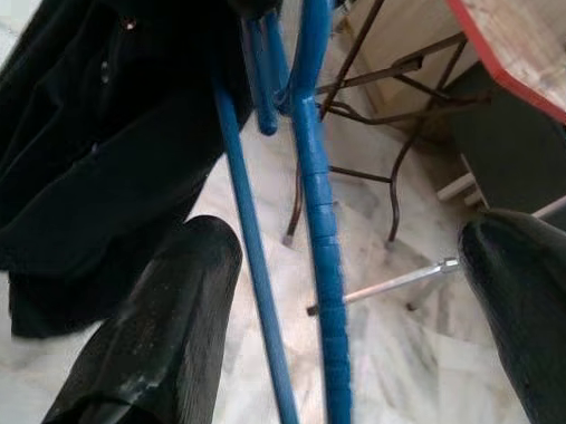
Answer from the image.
What's the depth of the spot at pixel (x=11, y=353) in this frame in mm? Tell me briefly. -> Somewhere near 737mm.
Find out if the spot at pixel (x=493, y=220) is farther than 200mm from the camera
(Y/N) -> N.
Which is closer: the spot at pixel (x=221, y=225), the spot at pixel (x=156, y=329)? Tell me briefly. -> That would be the spot at pixel (x=156, y=329).
What is the depth value of the spot at pixel (x=300, y=132) in mm? Tell me briefly. -> 79mm from the camera.
Could you tell me how far apart the spot at pixel (x=156, y=329) and the spot at pixel (x=221, y=225) really are in mm? Tell me briefly. -> Approximately 36mm.
